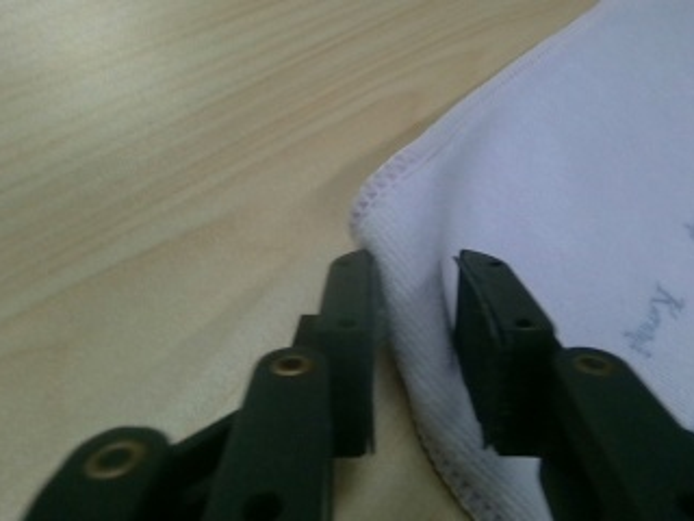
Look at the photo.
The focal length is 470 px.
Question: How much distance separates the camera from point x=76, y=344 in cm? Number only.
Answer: 11.5

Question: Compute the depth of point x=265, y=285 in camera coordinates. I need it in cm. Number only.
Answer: 13.1

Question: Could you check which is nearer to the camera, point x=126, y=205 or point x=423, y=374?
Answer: point x=423, y=374

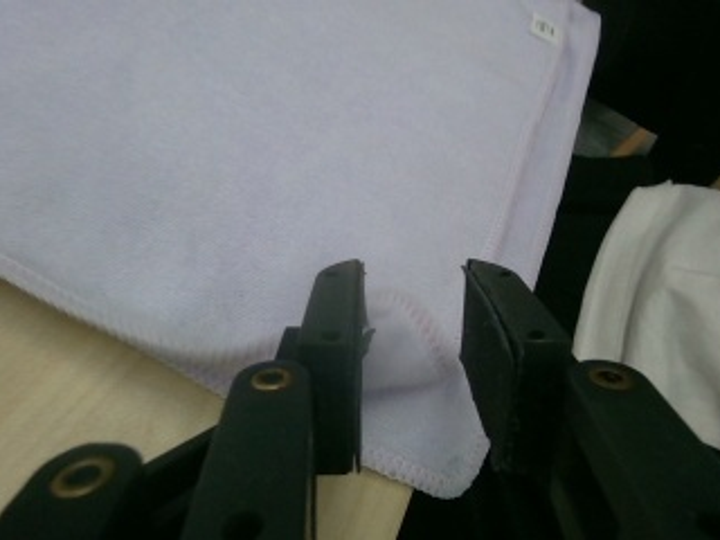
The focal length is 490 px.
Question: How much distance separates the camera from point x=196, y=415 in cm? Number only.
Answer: 13.5

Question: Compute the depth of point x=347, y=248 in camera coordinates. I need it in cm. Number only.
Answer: 17.8

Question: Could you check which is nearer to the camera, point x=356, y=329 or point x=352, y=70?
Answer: point x=356, y=329

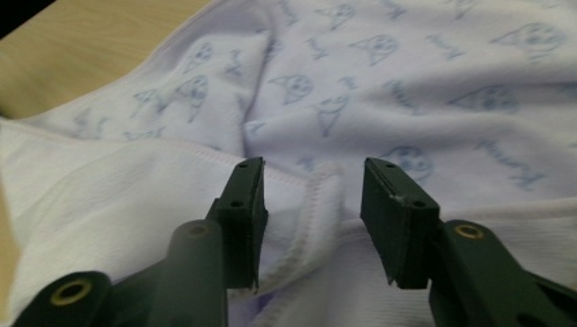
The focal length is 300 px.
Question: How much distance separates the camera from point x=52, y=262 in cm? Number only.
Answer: 14.0

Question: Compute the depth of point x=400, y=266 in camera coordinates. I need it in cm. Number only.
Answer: 7.4

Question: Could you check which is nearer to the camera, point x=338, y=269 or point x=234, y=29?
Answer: point x=338, y=269

